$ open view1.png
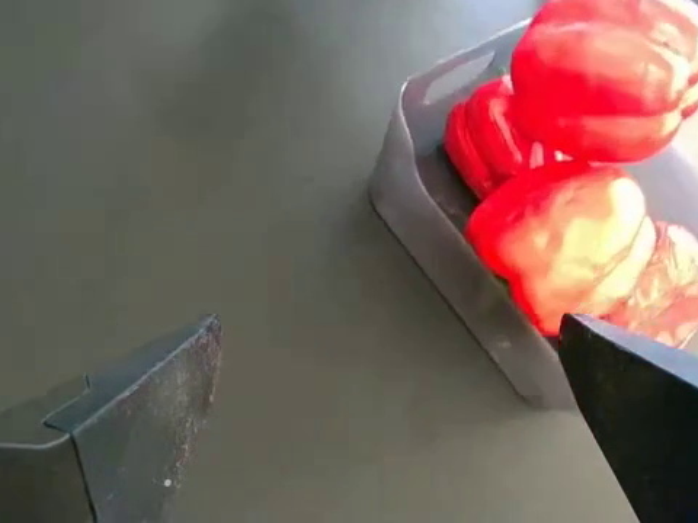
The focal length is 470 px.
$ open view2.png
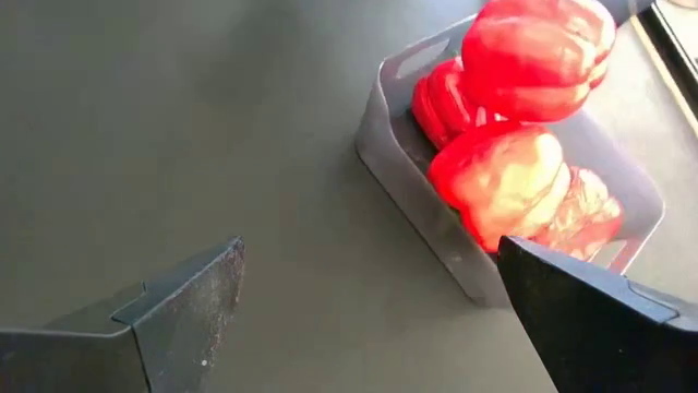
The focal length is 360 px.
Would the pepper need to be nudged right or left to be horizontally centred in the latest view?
Left.
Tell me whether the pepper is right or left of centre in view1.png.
Right.
